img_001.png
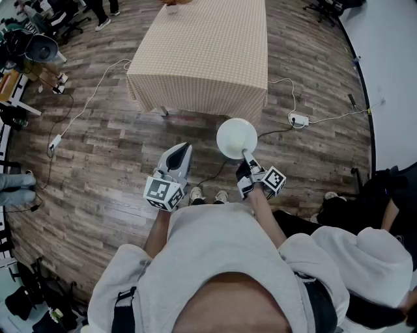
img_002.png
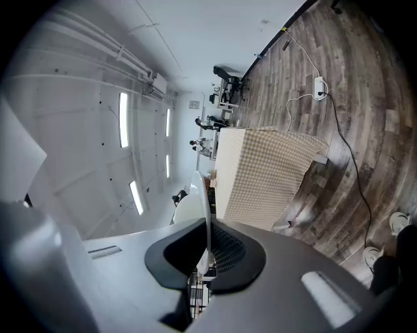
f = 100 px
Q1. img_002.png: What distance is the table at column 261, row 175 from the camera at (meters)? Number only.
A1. 0.49

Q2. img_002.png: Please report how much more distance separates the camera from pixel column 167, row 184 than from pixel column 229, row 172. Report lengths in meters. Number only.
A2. 5.24

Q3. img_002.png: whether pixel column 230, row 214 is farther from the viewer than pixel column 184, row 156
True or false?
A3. False

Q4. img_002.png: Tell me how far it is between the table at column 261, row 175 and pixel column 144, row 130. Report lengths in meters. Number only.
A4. 4.25

